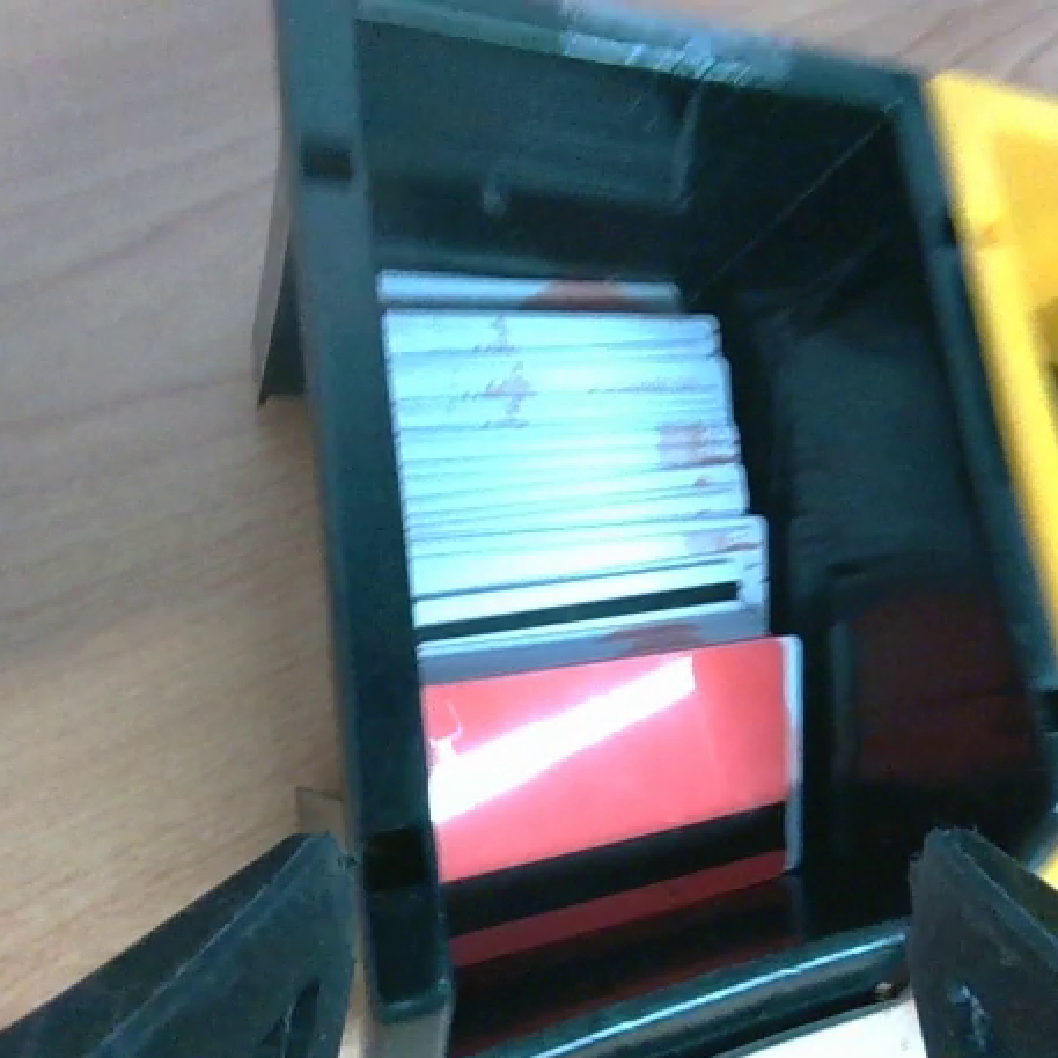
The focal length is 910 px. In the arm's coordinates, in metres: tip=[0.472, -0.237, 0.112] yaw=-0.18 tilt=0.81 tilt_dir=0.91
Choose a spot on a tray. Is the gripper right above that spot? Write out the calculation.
Tray: pixel (327, 464)
Where the gripper would land: (448, 855)
Gap right in the picture ≈ -0.031 m
Gap up in the picture ≈ 0.048 m
Picture right, in the arm's axes = (cos(yaw), sin(yaw)) = (cos(-0.18), sin(-0.18)) = (0.984, -0.179)
Picture up, in the arm's axes = (-sin(yaw), cos(yaw)) = (0.179, 0.984)
Move = gap right · picture right + gap up · picture up = -0.031 · (0.984, -0.179) + 0.048 · (0.179, 0.984) = (-0.022, 0.053) m
Target = tip + move = (0.472, -0.237) + (-0.022, 0.053) = (0.450, -0.184) m
Distance to move = √((-0.022)² + 0.053²) = 0.057 m
Lined up (within 0.02 m)? 0.057 ≥ 0.02, so no
